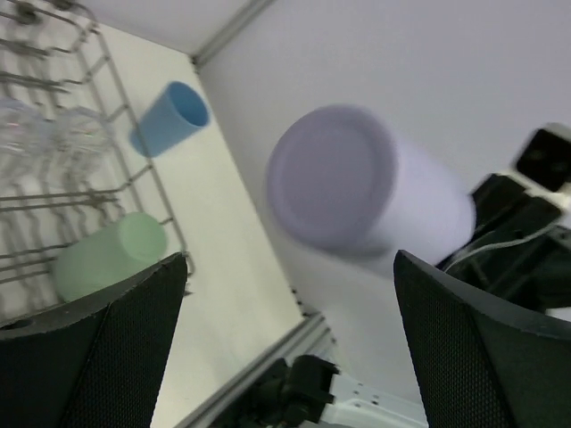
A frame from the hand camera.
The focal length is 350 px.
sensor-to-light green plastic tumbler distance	36.3 centimetres
